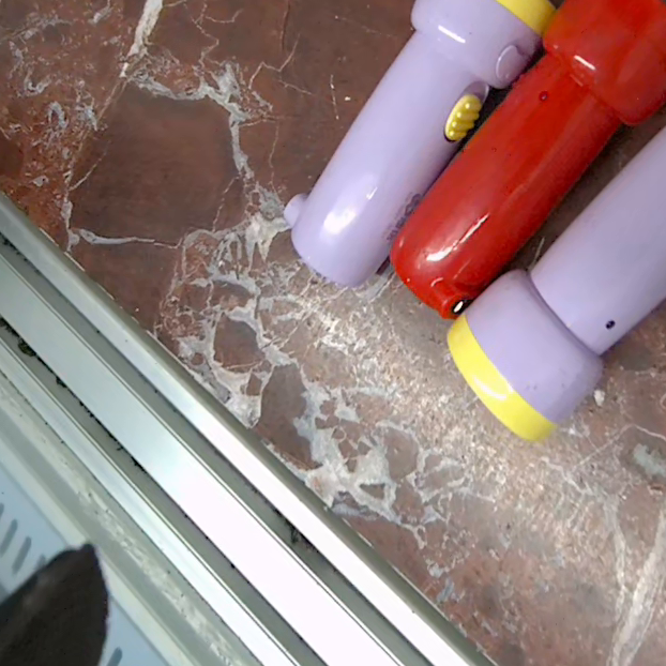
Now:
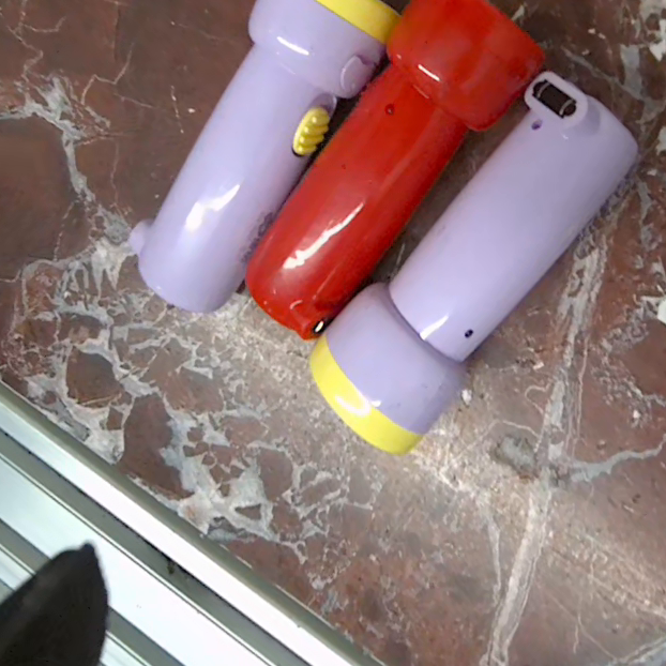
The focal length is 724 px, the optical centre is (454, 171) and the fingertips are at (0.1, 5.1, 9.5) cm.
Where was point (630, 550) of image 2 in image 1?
out of view
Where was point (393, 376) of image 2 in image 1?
[532, 361]
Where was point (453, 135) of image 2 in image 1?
[606, 126]
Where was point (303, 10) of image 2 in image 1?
out of view
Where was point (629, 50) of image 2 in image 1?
out of view
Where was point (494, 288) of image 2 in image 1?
[640, 280]
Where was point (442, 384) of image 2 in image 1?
[581, 374]
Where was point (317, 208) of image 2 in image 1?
[464, 191]
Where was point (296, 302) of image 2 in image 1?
[437, 280]
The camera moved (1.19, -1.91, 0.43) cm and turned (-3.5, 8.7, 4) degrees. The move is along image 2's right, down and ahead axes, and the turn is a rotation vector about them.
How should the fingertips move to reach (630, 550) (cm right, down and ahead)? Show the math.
Match in image 1: out of view, so can't triangulate
Depth ≈ 24.5 cm
Right of the camera ≈ 6.0 cm
Down from the camera ≈ 12.0 cm
Offset = (right, down, depth) − fingertips = (6.0, 12.0, 24.5) − (0.1, 5.1, 9.5) = (5.9, 6.9, 15.0) cm
If I closed now, would that point be between the fingertips? no
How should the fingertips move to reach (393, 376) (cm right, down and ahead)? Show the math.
Match in image 1: (532, 361)
Lens distortion: small
Without the rotation = (532, 361) rotated by (3.5, -8.7, -4) degrees = (433, 311)
Shift in y = 311 − 376 = -65 px
Pixels from centre = 311 − 171 = 140 px
Depth = (focal length × move down − pixels from centre × move ahead) / shift = (724 × (-1.91) − 140 × 0.43) / (-65) = (-1382.84 − 60.2) / (-65) = -1443.04 / (-65) = 22.2 cm
Right of the camera ≈ -1.9 cm
Down from the camera ≈ 5.9 cm
Offset = (right, down, depth) − fingertips = (-1.9, 5.9, 22.2) − (0.1, 5.1, 9.5) = (-2.0, 0.8, 12.7) cm
If I closed now, would that point be between the fingertips? no
